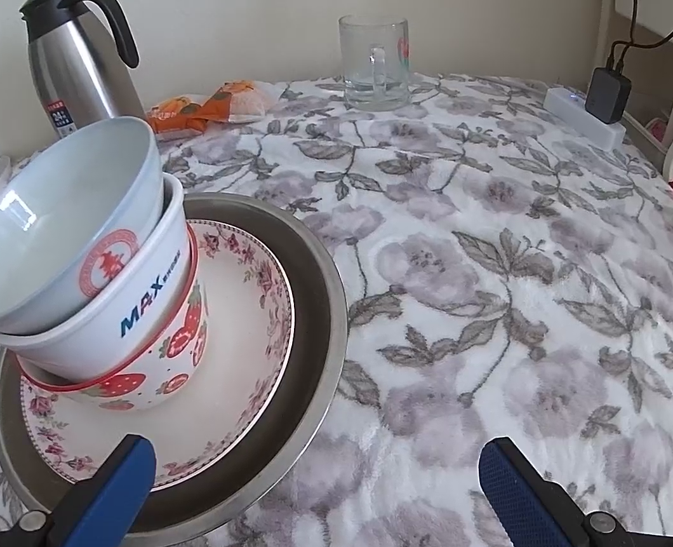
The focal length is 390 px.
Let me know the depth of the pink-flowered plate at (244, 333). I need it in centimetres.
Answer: 22.3 cm
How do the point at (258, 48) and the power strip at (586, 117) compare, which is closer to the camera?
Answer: the power strip at (586, 117)
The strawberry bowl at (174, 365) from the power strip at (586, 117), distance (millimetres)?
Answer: 522 mm
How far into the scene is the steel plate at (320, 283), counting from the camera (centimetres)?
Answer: 20.7 cm
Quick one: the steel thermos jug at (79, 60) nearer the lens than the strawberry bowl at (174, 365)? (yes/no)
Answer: no
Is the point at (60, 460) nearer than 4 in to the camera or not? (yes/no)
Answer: no
